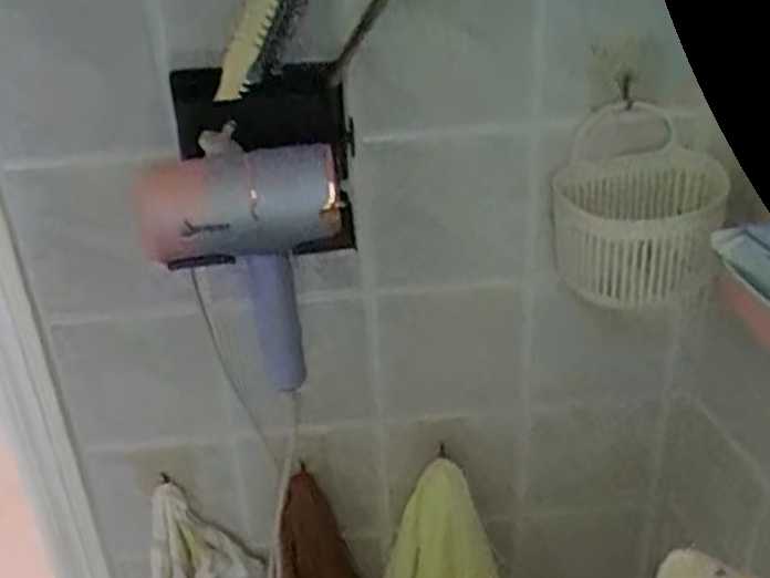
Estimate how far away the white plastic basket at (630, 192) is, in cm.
70.3
